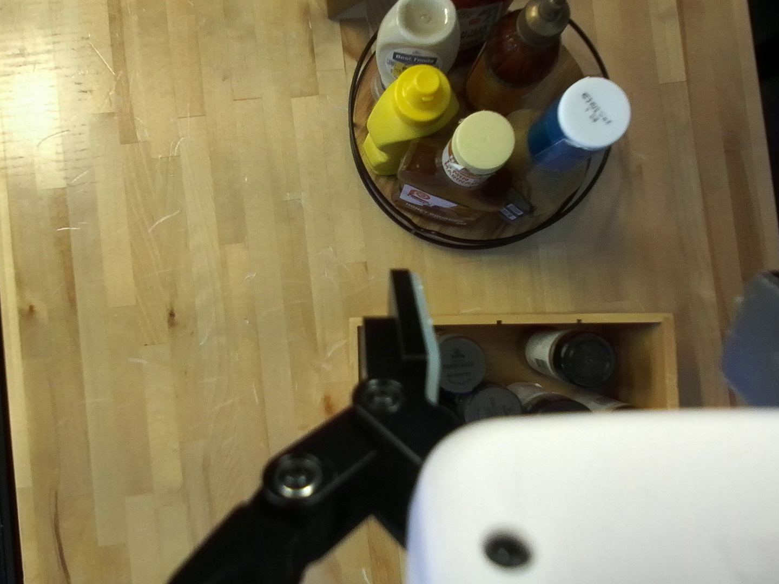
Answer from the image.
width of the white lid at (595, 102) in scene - 4.2 cm.
